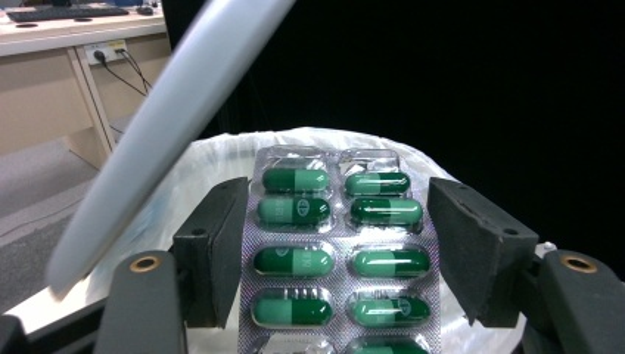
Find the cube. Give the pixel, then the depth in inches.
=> not in this picture
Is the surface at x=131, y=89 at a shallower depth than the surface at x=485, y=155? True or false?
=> false
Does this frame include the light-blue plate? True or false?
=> false
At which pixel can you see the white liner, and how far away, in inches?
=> x=223, y=165, 10.3 inches
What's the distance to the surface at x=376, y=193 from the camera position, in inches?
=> 4.1 inches
